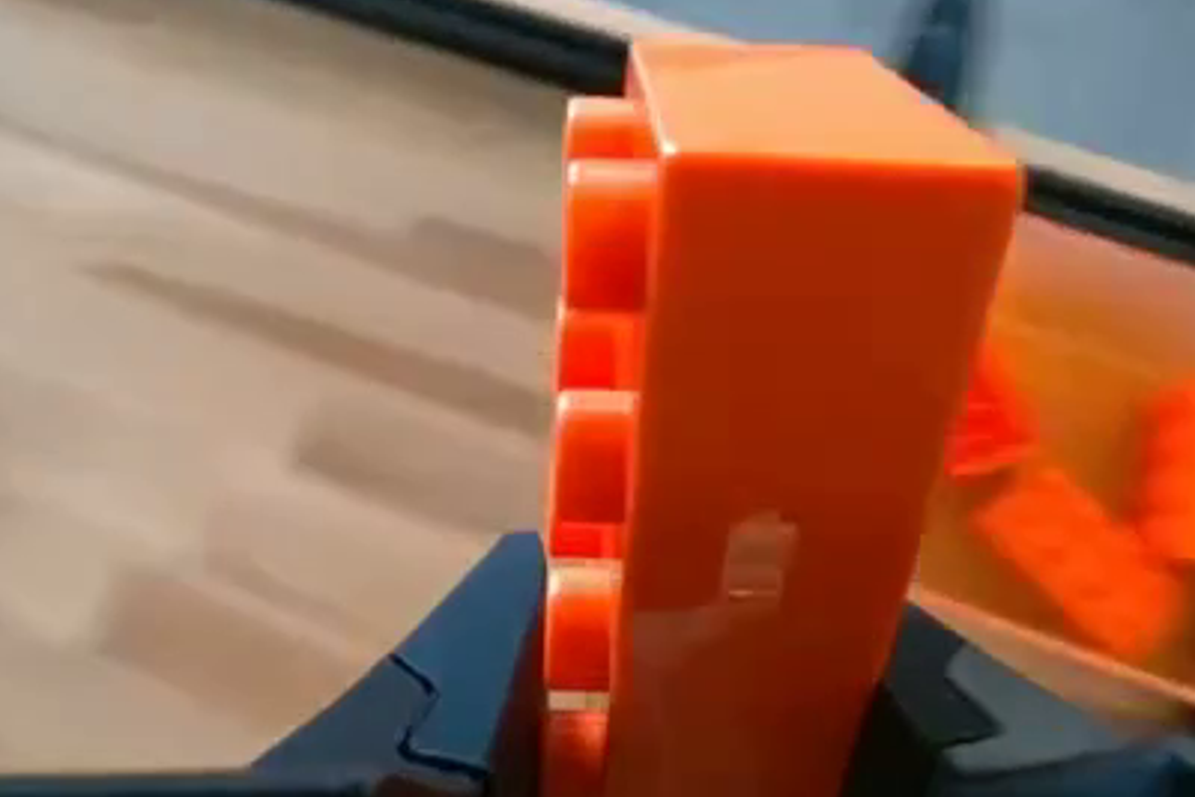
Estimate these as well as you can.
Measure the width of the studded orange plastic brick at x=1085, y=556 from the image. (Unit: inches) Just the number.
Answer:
1.4
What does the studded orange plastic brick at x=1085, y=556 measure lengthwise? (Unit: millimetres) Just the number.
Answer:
70
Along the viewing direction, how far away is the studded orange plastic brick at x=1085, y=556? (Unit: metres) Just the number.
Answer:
0.328
